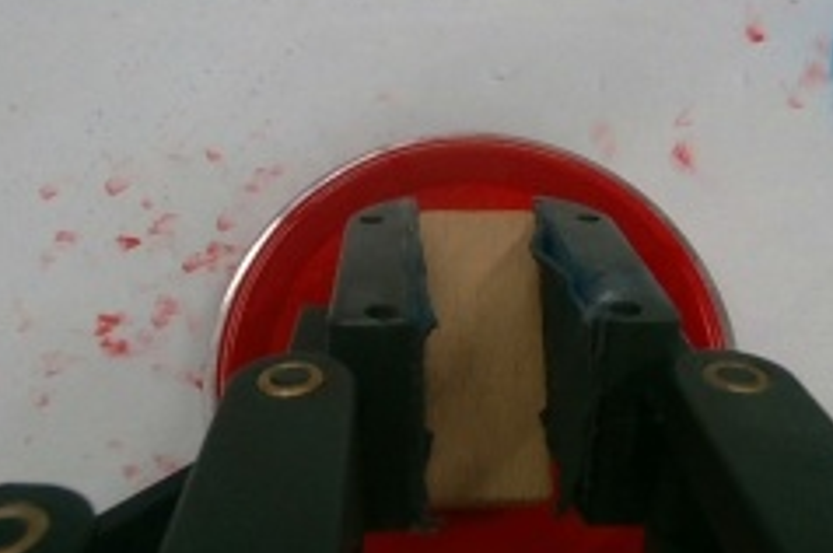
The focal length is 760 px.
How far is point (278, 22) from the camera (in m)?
0.146
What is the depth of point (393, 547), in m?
0.107
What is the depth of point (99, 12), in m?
0.148
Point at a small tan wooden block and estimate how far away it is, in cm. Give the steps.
Pixel: (481, 351)
Edge pixels: (481, 210), (489, 504)
Size in the image = sqrt((489 - 481)^2 + (504 - 210)^2) = 294 px
True size: about 4.3 cm
Depth = focal length * true size / size in the image = 760 * 4.3 / 294 = 11.1 cm
